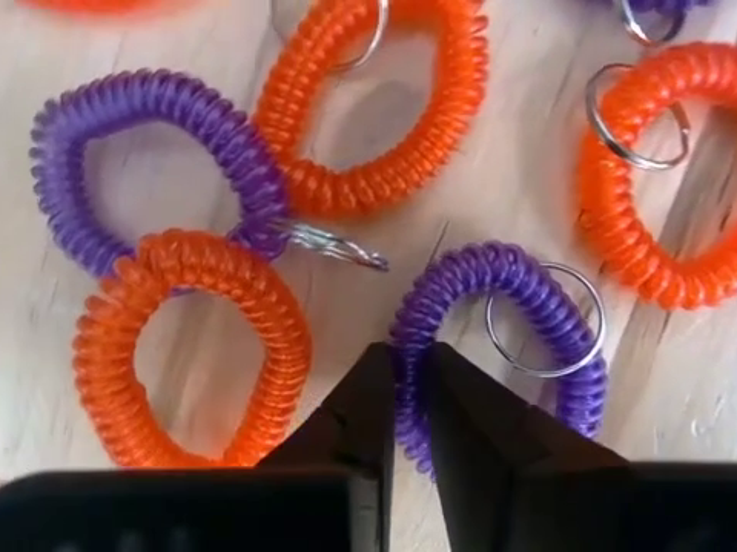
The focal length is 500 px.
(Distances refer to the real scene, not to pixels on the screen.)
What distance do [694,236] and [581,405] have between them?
3.8cm

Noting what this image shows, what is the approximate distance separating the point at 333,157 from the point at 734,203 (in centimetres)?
7.5

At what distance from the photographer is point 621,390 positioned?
97 mm

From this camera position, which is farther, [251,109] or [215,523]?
[251,109]

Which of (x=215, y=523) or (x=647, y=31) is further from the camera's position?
(x=647, y=31)

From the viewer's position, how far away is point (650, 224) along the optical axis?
0.093 m

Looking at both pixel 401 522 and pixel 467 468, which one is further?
pixel 401 522

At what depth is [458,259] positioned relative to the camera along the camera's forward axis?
90mm

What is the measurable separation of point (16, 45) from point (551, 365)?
11.7 centimetres

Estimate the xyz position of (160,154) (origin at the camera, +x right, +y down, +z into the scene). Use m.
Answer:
(-0.039, -0.023, 0.092)

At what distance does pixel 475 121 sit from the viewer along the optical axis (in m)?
0.091

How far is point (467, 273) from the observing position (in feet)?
0.294

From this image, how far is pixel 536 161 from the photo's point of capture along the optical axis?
92 mm

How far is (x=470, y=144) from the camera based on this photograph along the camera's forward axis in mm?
91

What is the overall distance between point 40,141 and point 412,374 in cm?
8.0

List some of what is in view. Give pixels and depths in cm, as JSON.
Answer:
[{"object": "purple keychain", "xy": [504, 345], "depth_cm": 9.6}]

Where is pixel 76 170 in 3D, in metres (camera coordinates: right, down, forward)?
(-0.053, -0.019, 0.089)

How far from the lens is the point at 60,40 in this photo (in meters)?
0.090
